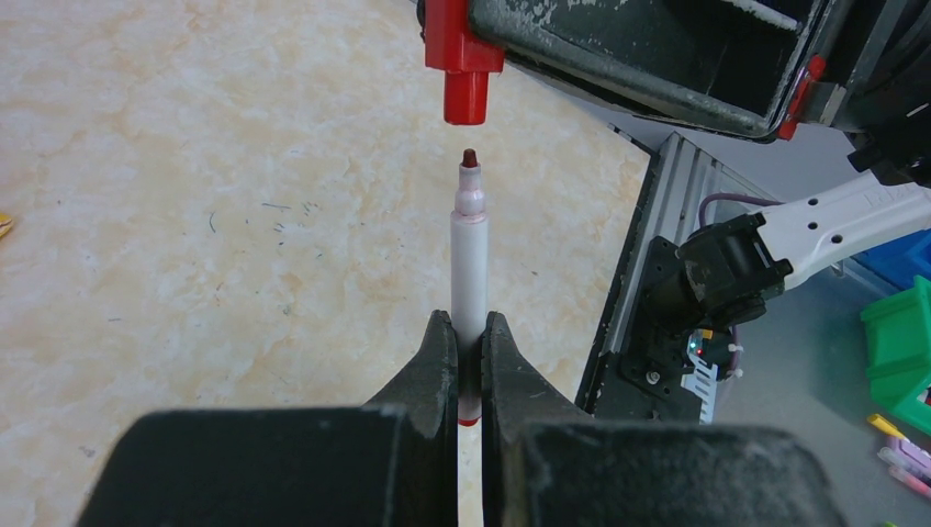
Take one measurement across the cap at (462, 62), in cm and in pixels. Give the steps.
Real size ≈ 1.5 cm
Opposite edges: (425, 62), (503, 62)
Size in pixels = 503 - 425 = 78 px
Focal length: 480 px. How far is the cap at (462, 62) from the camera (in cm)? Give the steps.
Depth = focal length × real size / size in pixels = 480 × 1.5 / 78 = 9.2 cm
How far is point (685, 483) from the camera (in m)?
0.032
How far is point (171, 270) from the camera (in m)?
0.375
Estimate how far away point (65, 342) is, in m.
0.329
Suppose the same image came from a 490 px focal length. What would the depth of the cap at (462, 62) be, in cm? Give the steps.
Depth = focal length × real size / size in pixels = 490 × 1.5 / 78 = 9.4 cm
